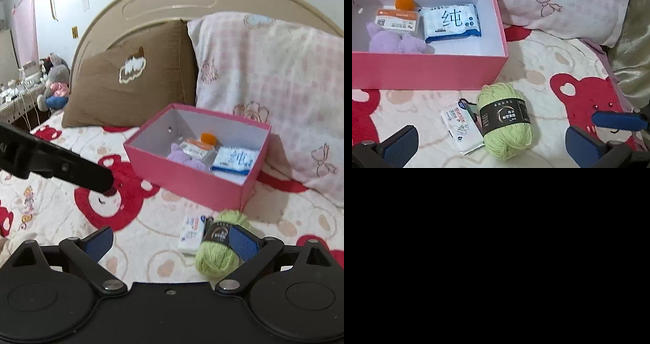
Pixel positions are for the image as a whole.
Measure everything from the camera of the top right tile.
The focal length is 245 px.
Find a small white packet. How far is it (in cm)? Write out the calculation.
Position in the image: (462, 128)
Edges: (451, 107), (474, 150)
Span in pixels = √((474 − 451)² + (150 − 107)²) = 49 px
Physical span ≈ 7.8 cm
Distance = focal length × physical span ÷ span in pixels = 245 × 7.8 ÷ 49 = 39.0 cm
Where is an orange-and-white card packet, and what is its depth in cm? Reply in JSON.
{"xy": [397, 22], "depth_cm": 42.6}
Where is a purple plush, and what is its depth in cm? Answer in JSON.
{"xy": [397, 42], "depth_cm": 39.7}
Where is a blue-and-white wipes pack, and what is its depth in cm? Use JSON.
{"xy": [452, 23], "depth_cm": 48.0}
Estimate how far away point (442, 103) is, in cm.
41.0
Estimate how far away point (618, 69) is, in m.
0.876
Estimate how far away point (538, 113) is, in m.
0.448
